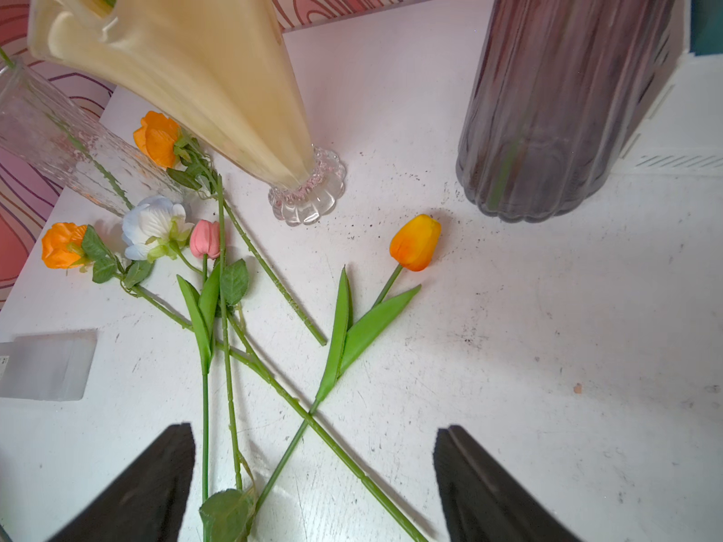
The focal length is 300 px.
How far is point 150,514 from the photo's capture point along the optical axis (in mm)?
73

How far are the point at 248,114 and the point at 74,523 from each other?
209 millimetres

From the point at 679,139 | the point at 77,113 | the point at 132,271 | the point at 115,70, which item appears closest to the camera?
the point at 115,70

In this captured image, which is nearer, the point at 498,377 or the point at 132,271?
the point at 498,377

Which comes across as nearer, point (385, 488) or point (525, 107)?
point (525, 107)

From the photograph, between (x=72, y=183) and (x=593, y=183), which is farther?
(x=72, y=183)

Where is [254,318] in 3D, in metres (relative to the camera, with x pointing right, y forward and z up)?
(-0.115, 0.309, -0.047)

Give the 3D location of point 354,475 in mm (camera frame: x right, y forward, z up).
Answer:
(-8, 239, -150)

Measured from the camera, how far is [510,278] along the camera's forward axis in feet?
0.848

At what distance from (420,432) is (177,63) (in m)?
0.273

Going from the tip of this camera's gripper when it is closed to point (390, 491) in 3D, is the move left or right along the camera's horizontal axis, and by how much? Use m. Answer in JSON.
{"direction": "right", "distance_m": 0.033}

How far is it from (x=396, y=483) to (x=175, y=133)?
0.484 meters

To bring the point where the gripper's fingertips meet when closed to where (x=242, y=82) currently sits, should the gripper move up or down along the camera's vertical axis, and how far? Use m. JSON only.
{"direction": "up", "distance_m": 0.161}

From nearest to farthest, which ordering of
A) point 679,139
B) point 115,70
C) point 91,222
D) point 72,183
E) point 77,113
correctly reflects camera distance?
point 115,70, point 679,139, point 77,113, point 72,183, point 91,222

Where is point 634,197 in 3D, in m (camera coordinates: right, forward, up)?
(0.199, 0.256, 0.051)

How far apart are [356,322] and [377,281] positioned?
1.60 inches

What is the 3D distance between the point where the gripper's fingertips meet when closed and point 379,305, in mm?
173

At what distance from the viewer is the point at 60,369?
32.8 centimetres

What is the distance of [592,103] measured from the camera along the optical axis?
0.179 meters

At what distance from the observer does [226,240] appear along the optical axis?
352 mm

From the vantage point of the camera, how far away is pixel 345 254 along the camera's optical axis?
304mm

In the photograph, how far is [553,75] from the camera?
0.549ft

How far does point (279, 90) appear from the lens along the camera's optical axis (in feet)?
0.679

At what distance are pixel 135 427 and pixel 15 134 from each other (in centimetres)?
29.6

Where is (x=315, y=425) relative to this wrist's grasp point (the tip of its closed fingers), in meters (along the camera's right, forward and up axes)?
(-0.027, 0.155, -0.070)

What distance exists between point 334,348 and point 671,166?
276 mm

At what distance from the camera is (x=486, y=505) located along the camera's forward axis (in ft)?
0.221
